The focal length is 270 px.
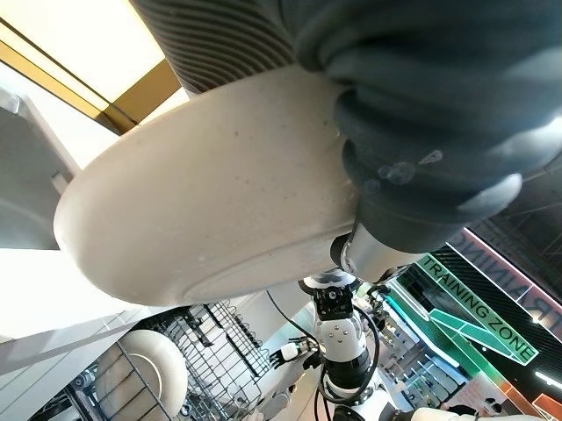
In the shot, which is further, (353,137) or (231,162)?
(231,162)

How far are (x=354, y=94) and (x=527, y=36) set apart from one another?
0.035 metres

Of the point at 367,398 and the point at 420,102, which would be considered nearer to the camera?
the point at 420,102

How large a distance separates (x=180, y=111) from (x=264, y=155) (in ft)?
0.138

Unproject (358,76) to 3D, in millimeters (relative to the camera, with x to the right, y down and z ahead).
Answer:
(17, -35, 64)

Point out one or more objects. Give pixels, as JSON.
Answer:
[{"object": "dark ribbed covers", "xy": [413, 114]}]

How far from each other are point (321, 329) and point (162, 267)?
0.324m

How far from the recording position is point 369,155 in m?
0.079

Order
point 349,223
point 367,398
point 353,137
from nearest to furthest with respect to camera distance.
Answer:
point 353,137
point 349,223
point 367,398

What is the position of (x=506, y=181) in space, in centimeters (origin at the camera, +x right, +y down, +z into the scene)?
(7.0, -1.4, 8.8)

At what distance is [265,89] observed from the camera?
0.317 ft

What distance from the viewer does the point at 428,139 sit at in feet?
0.221

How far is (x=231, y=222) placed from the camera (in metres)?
0.139

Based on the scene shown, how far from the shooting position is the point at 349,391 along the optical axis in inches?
17.76

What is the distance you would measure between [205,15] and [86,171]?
10.6cm

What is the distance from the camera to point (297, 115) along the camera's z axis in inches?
4.32

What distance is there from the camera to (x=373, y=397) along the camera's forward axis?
458mm

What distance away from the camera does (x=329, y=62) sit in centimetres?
6.7
